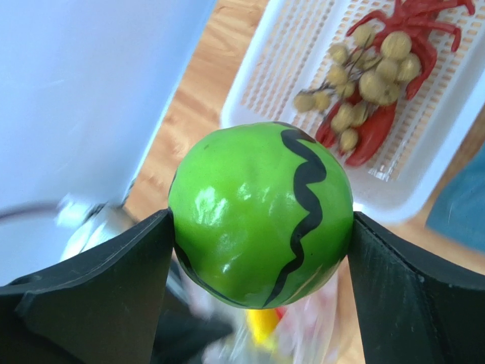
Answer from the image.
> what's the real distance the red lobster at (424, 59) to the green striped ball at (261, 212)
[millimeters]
Roughly 361 millimeters
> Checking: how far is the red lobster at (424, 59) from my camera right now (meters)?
Roughly 0.375 meters
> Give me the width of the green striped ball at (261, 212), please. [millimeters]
Roughly 69 millimeters
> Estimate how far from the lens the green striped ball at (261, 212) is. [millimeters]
Roughly 109 millimeters
